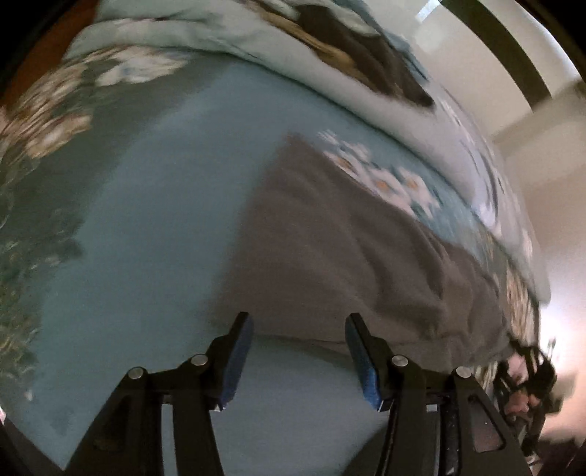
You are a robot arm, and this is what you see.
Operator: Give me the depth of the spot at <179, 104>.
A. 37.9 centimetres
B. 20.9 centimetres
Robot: B. 20.9 centimetres
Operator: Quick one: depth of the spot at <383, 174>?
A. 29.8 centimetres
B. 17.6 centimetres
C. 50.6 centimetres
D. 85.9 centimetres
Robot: A. 29.8 centimetres
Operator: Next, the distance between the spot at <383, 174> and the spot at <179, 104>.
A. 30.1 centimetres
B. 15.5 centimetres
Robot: A. 30.1 centimetres
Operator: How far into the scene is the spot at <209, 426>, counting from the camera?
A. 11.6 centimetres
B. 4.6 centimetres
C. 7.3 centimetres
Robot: B. 4.6 centimetres
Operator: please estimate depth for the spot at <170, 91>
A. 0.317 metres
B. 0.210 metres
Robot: B. 0.210 metres
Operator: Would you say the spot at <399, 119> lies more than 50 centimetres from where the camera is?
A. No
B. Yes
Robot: A. No
